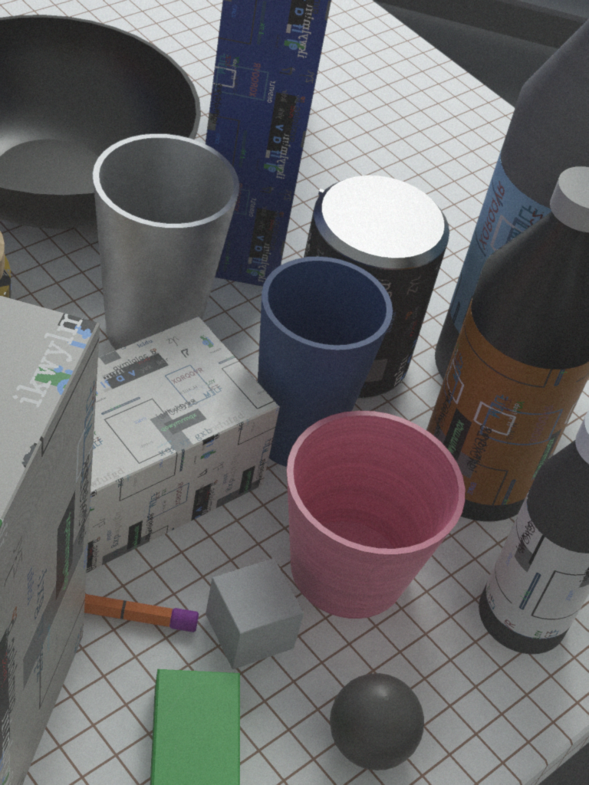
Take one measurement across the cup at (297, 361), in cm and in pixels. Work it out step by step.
True span ≈ 5.8 cm
Opposite edges: (258, 359), (371, 365)
Span in the image = sqrt((371 - 258)^2 + (365 - 359)^2) = 113 px
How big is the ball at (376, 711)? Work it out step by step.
True span ≈ 4.2 cm
Opposite edges: (376, 673), (376, 770)
Span in the image = 770 - 673 = 97 px
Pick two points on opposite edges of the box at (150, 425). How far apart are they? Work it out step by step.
True span ≈ 9.6 cm
Opposite edges: (113, 351), (196, 517)
Span in the image = sqrt((196 - 113)^2 + (517 - 351)^2) = 186 px
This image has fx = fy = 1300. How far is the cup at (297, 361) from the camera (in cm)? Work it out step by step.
Depth = focal length * true span / span in the image = 1300 * 5.8 / 113 = 66.7 cm
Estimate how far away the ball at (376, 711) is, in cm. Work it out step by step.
Depth = focal length * true span / span in the image = 1300 * 4.2 / 97 = 56.3 cm
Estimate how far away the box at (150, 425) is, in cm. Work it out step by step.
Depth = focal length * true span / span in the image = 1300 * 9.6 / 186 = 67.1 cm
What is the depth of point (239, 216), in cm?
76.4
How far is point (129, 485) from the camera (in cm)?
61.4
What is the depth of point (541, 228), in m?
0.596
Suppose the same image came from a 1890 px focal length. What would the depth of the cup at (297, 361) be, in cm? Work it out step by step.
Depth = focal length * true span / span in the image = 1890 * 5.8 / 113 = 97.0 cm
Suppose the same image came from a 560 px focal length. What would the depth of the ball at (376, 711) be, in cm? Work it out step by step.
Depth = focal length * true span / span in the image = 560 * 4.2 / 97 = 24.2 cm
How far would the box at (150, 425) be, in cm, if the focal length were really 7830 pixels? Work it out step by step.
Depth = focal length * true span / span in the image = 7830 * 9.6 / 186 = 404.1 cm
